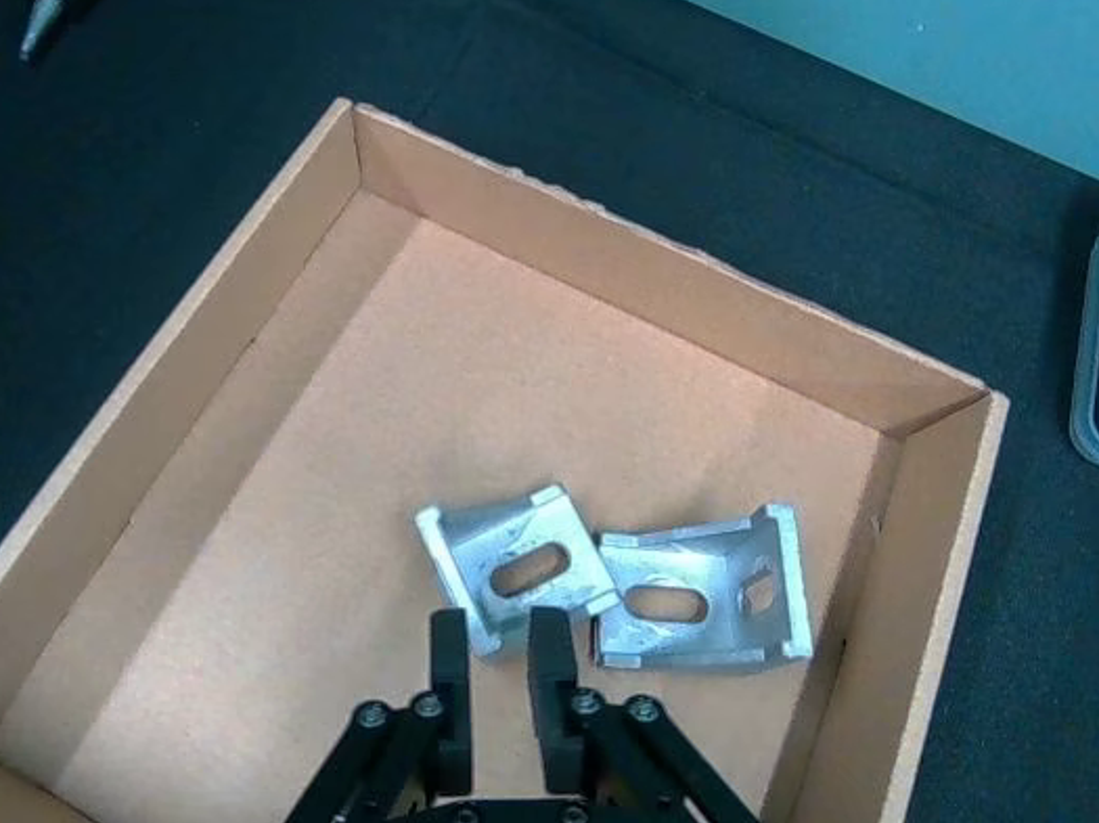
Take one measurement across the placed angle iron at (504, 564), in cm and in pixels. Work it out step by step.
True size ≈ 4.2 cm
Edges: (445, 590), (588, 529)
Size in the image = √((588 − 445)² + (590 − 529)²) = 155 px
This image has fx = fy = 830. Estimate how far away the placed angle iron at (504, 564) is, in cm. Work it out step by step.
Depth = focal length × true size / size in the image = 830 × 4.2 / 155 = 22.5 cm
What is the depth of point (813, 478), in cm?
24.3
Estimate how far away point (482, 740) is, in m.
0.208
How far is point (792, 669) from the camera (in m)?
0.219
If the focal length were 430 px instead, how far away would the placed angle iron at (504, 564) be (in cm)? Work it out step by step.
Depth = focal length × true size / size in the image = 430 × 4.2 / 155 = 11.7 cm
